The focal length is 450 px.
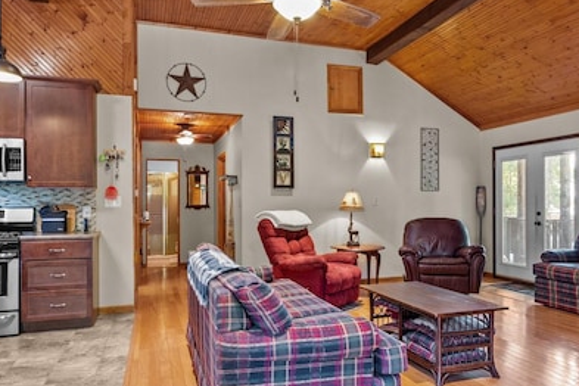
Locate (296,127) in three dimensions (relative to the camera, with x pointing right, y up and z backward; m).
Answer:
(0.10, 0.92, -6.59)

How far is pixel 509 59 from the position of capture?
5938 mm

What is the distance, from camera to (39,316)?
4.05m

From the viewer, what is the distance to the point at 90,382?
2.90m

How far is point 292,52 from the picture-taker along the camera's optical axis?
6635 millimetres

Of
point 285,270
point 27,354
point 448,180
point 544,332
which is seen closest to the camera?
point 27,354

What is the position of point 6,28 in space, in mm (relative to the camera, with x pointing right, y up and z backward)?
(-2886, 1660, -4721)

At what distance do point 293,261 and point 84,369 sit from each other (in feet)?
7.84

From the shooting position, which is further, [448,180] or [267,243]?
[448,180]

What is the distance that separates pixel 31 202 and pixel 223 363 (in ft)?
11.9

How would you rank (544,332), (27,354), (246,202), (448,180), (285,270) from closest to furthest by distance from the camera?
(27,354) < (544,332) < (285,270) < (246,202) < (448,180)

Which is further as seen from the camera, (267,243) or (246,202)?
(246,202)

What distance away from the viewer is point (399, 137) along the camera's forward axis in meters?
7.19

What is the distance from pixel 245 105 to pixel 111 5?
2.04 m

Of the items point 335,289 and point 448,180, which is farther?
point 448,180

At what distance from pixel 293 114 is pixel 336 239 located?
194cm

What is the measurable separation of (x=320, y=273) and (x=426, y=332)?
1860 mm

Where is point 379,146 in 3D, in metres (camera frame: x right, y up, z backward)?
(1.36, 0.68, -6.94)

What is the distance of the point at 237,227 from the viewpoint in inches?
256

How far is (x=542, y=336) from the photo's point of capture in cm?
397

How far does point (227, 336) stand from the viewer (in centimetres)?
200

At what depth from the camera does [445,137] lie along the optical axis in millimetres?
7486

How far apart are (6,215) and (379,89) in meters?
5.27
